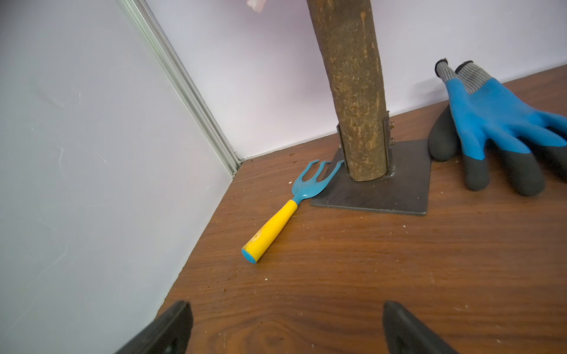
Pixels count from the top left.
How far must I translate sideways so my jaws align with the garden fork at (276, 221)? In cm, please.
left 1.1
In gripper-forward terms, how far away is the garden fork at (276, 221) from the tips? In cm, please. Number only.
17.5
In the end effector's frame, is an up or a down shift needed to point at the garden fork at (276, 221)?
down
